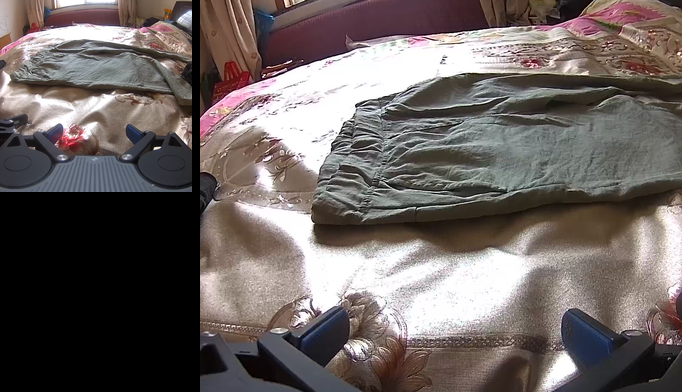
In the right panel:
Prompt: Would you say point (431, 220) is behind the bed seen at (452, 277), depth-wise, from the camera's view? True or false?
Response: true

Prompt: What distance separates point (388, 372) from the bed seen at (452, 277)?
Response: 2.8 in

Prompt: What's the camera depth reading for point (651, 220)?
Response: 8.4 in

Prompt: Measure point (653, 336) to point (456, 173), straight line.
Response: 8.2 in

